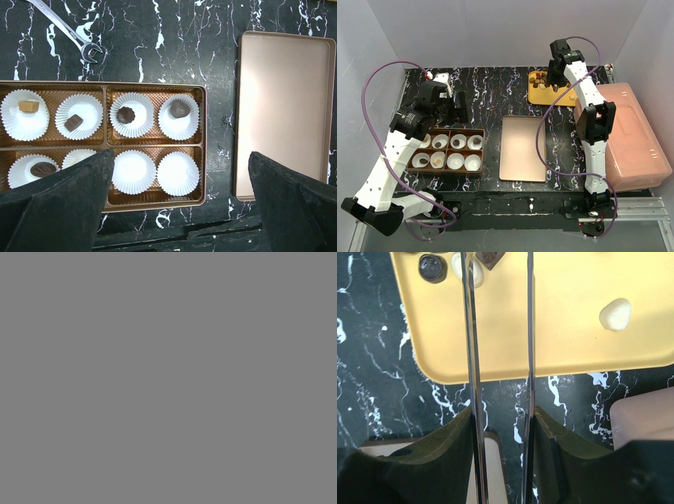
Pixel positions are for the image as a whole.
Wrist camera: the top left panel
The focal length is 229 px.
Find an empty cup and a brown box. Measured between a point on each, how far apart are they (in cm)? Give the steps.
Empty cup: at (177, 172), depth ~ 39.2 cm
Brown box: at (203, 152), depth ~ 37.8 cm
Difference across the image ~ 5.5 cm
Depth difference = 39.2 - 37.8 = 1.4 cm
Straight-line distance = sqrt(difference across the image**2 + depth difference**2) = sqrt(5.5**2 + 1.4**2) = 5.7 cm
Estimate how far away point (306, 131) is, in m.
0.46
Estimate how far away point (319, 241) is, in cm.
7.2
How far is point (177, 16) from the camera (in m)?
0.40
